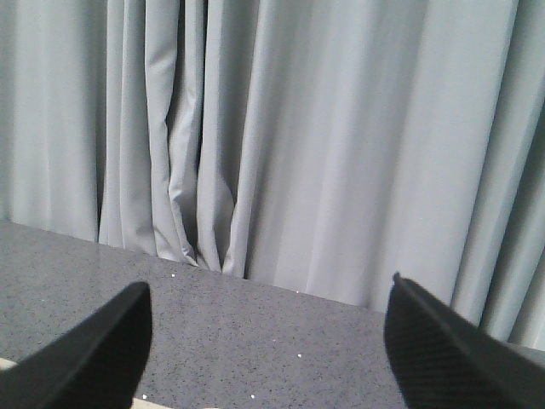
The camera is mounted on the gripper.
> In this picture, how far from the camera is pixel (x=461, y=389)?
0.078 m
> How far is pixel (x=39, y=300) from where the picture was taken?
0.596 m
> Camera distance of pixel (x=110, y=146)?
0.719 m
